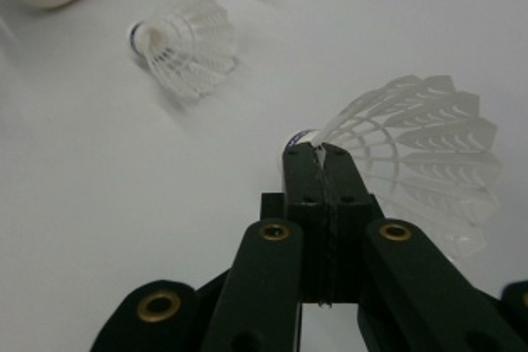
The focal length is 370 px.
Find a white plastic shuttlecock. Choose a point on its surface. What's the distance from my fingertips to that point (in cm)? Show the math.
Where the fingertips would meet: pixel (311, 171), depth ≈ 11.2 cm
White plastic shuttlecock: pixel (183, 39), depth ≈ 26.1 cm
Forward = object depth - fingertip depth = 26.1 - 11.2 = 14.9 cm
Right of the fingertips ≈ -8.0 cm
Down from the fingertips ≈ -8.6 cm
Distance = √(forward² + right² + down²) = √(14.9² + (-8.0)² + (-8.6)²) = 19.0 cm
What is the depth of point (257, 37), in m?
0.262
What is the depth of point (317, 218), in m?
0.078
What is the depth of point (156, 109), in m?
0.239
